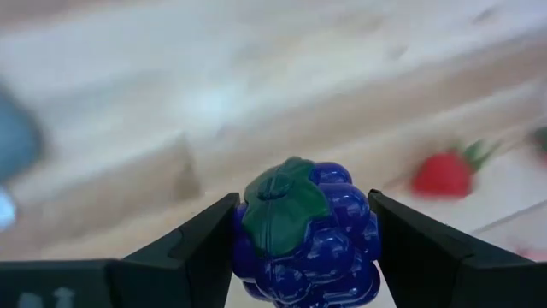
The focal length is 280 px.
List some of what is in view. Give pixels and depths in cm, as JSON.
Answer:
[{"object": "purple berry", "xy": [308, 233], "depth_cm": 7.3}]

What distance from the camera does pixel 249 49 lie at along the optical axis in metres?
0.18

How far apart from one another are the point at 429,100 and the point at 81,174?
0.24 metres

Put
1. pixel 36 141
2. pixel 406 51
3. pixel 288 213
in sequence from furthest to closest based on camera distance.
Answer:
1. pixel 406 51
2. pixel 36 141
3. pixel 288 213

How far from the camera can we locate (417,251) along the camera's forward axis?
0.07 meters

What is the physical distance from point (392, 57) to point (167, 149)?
0.547ft

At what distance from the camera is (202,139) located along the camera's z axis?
17.6 centimetres

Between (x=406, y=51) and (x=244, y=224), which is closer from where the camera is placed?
(x=244, y=224)

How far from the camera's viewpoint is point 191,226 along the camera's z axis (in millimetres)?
77

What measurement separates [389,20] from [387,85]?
0.05m

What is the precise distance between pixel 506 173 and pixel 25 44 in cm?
33.4

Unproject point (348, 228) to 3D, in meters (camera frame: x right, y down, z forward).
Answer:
(0.020, 0.020, 0.076)

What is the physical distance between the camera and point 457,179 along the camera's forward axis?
17.0 centimetres

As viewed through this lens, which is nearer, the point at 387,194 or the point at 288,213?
the point at 288,213

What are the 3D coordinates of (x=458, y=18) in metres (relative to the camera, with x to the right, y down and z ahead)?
(0.136, -0.103, 0.204)

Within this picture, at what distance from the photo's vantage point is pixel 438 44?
0.20 metres

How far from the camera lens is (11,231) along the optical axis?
16.0cm

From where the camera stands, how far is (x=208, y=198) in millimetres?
176
